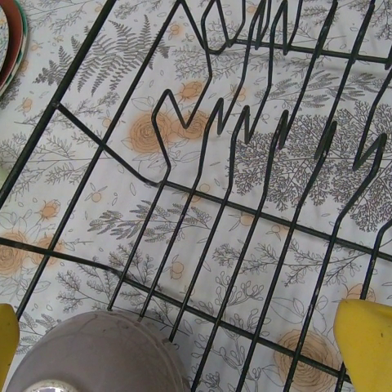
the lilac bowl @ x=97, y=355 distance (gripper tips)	10.0 cm
